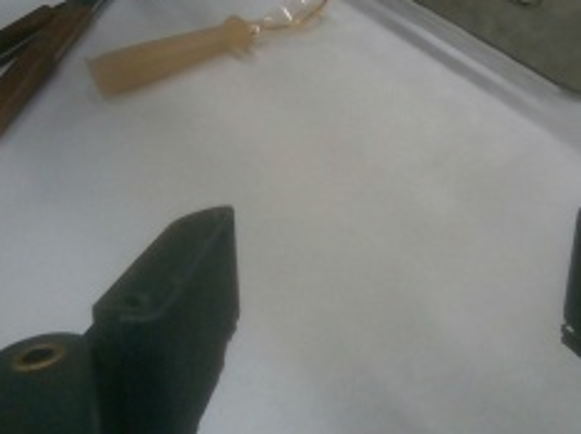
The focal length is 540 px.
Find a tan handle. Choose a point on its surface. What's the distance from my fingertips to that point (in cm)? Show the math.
Where the fingertips would meet: at (396, 236), depth ≈ 11.2 cm
Tan handle: at (145, 61), depth ≈ 25.7 cm
Ahead = object depth - fingertip depth = 25.7 - 11.2 = 14.5 cm
Right of the fingertips ≈ -10.8 cm
Down from the fingertips ≈ -7.5 cm
Total distance = √(ahead² + right² + down²) = √(14.5² + (-10.8)² + (-7.5)²) = 19.6 cm
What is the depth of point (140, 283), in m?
0.073
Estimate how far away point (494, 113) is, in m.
0.240
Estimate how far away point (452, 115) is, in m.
0.240
